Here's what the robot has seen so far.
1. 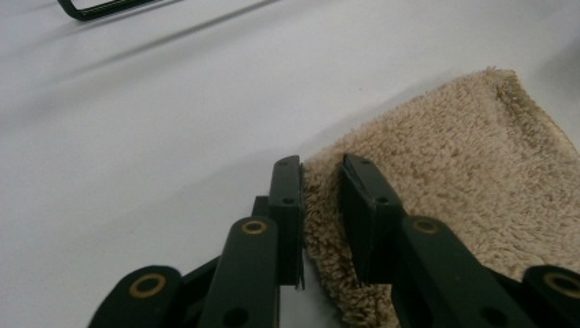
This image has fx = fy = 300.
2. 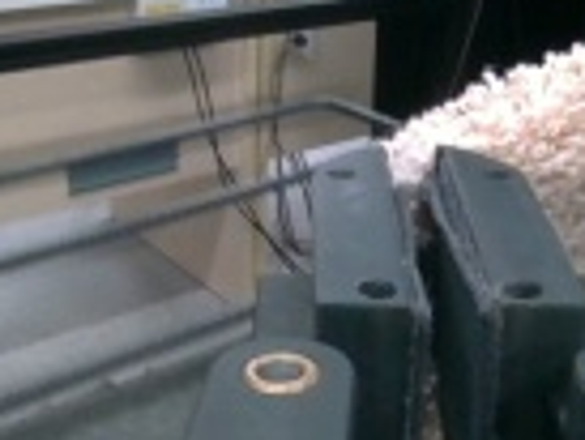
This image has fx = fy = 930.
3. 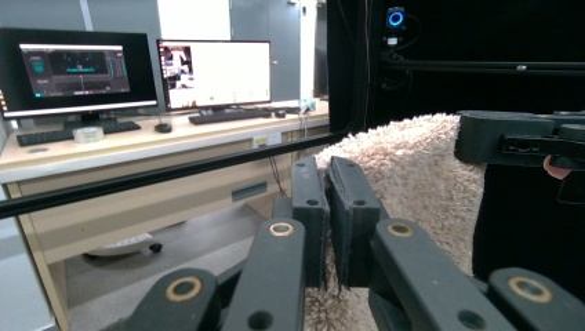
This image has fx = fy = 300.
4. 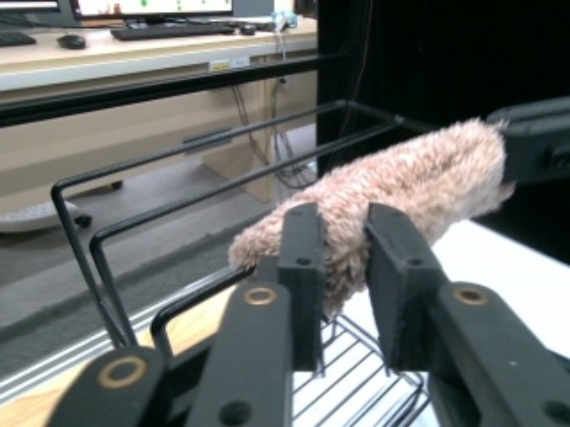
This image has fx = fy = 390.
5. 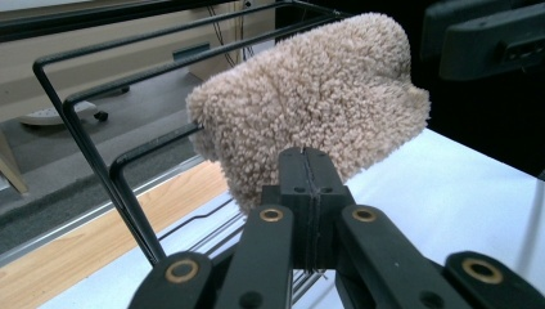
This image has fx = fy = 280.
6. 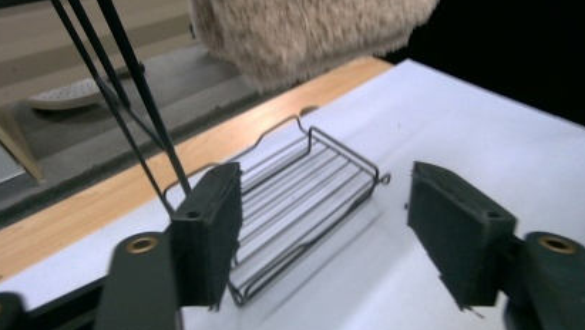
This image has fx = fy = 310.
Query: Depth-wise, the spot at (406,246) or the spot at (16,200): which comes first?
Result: Pretty sure it's the spot at (406,246).
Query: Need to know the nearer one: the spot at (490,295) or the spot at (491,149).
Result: The spot at (490,295) is the nearer one.
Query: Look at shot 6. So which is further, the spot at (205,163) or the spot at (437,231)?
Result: Looks like the spot at (205,163).
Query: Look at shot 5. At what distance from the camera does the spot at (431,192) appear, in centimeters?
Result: It's 43.4 centimetres away.
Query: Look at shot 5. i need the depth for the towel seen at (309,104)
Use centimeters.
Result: Maybe 14.0 centimetres.
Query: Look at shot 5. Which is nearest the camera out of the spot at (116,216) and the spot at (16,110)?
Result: The spot at (116,216) is closest.
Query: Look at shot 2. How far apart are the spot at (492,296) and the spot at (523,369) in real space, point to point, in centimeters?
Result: Best guess: 0.6 centimetres.
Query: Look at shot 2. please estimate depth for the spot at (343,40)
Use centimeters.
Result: The depth is 169.4 centimetres.
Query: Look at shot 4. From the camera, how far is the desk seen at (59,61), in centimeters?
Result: Estimated at 104.8 centimetres.
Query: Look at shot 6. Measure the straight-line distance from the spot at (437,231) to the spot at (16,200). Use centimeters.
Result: Straight line: 147.1 centimetres.
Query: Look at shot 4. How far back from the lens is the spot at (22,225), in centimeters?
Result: The depth is 147.5 centimetres.
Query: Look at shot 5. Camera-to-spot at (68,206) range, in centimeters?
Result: It's 110.3 centimetres away.
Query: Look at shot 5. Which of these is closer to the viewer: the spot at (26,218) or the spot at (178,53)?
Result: The spot at (26,218) is in front.
